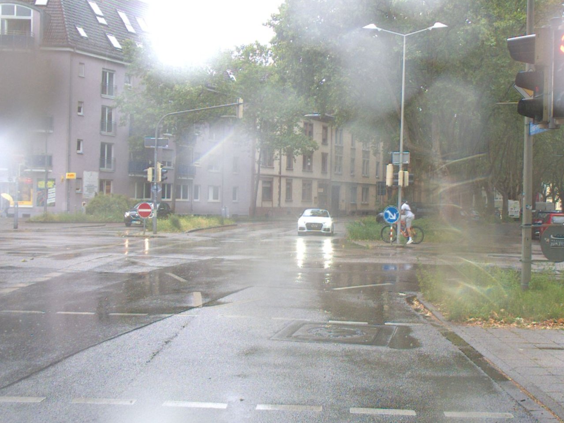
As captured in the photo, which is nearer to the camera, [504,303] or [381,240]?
[504,303]

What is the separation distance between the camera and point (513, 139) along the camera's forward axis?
7.21m

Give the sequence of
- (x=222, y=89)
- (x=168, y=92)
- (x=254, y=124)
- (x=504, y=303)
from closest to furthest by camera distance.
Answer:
(x=504, y=303) → (x=168, y=92) → (x=222, y=89) → (x=254, y=124)

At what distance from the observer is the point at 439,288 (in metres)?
11.0

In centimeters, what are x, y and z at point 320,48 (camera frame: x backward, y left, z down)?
(-3846, -207, -842)

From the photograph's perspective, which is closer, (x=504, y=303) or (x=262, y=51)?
(x=504, y=303)

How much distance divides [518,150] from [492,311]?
294 cm

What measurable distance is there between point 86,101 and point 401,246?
34.9 m

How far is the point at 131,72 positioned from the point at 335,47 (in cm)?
2450

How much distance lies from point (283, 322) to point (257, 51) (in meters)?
56.1

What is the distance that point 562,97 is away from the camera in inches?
279

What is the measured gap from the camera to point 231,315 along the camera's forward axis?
370 inches

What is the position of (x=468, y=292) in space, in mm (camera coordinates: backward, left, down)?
(-10739, -2835, 1173)

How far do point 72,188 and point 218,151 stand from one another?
58.8 ft

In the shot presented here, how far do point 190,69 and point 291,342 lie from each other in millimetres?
50240

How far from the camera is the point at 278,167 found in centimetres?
7690

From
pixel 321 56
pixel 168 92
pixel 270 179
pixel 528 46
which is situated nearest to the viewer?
pixel 528 46

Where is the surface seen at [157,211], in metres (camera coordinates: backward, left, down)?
(-32.58, 5.66, 0.00)

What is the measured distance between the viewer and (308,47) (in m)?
33.4

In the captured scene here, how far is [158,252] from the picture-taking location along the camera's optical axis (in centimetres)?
2994

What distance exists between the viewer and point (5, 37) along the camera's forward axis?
52315 millimetres

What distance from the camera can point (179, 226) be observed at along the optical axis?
35.4 m

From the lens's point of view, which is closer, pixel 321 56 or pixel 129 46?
pixel 321 56
